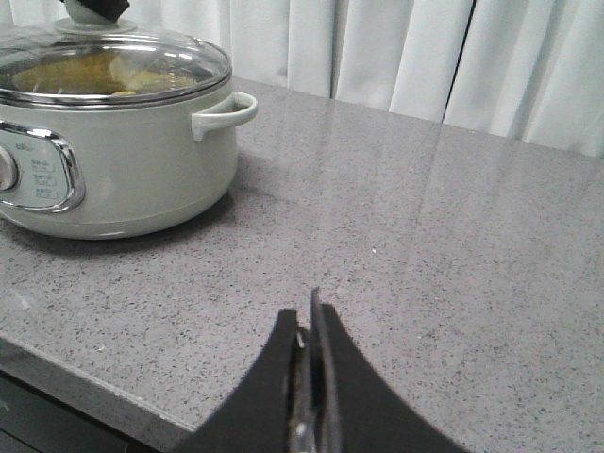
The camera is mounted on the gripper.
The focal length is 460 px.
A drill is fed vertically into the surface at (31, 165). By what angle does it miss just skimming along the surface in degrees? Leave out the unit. 3
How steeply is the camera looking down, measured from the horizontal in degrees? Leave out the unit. 34
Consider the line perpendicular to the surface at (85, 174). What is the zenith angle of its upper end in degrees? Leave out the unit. 88
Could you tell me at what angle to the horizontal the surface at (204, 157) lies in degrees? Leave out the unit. 89
